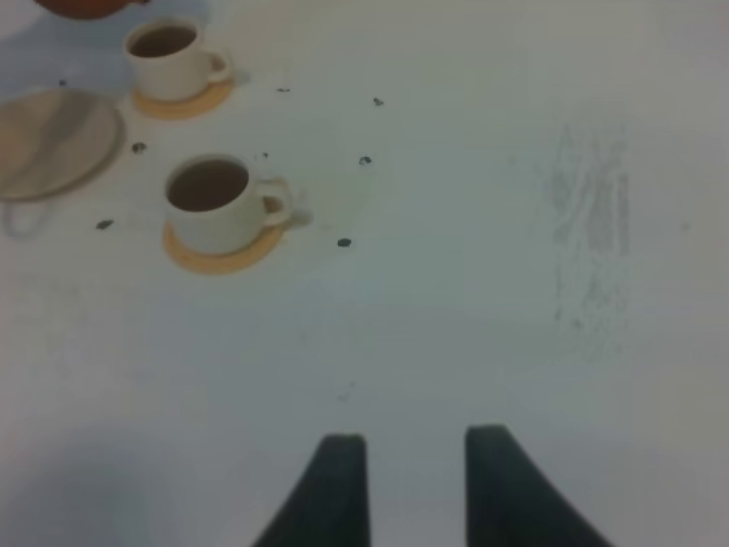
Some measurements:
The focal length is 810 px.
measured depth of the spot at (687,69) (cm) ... 55.4
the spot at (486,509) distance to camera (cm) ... 9.7
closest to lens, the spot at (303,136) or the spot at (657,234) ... spot at (657,234)
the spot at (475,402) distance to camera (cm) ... 40.1
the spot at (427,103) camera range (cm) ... 55.9
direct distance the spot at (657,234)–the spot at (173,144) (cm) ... 32.0
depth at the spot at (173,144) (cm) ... 55.8
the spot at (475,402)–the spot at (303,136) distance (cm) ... 23.6
